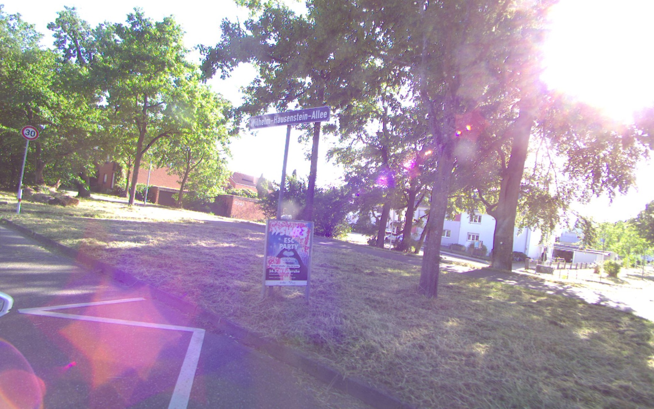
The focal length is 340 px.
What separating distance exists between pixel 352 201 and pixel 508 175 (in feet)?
52.8

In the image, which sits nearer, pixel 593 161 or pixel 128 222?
pixel 128 222

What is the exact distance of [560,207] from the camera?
1853cm

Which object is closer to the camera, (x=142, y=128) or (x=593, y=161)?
(x=593, y=161)

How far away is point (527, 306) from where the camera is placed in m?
7.31

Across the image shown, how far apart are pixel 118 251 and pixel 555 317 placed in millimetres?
8892

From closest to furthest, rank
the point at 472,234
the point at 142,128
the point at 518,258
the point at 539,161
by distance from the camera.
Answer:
the point at 539,161 < the point at 142,128 < the point at 518,258 < the point at 472,234

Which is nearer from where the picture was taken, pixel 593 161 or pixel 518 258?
pixel 593 161

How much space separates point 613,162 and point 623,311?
727 centimetres

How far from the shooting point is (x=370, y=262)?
1036 cm

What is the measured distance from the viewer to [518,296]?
28.2 ft

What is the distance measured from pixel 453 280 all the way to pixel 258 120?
7.31 m

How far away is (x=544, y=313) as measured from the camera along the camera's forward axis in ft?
22.5

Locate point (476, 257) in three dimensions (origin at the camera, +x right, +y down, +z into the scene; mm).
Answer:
(17297, 4916, 39337)

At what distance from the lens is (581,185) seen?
60.0 ft

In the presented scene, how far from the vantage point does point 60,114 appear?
19627mm

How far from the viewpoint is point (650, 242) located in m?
54.5

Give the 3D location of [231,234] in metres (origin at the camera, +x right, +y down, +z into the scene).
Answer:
(-3.86, 0.81, 13.44)

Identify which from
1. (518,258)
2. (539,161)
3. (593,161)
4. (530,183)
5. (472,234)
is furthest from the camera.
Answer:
(472,234)

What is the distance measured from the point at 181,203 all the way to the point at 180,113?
48.8ft

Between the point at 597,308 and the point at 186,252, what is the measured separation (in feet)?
33.1

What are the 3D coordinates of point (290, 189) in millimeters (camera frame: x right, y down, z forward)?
(-2819, -1722, 24782)

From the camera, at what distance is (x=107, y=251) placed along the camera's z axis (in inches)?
276
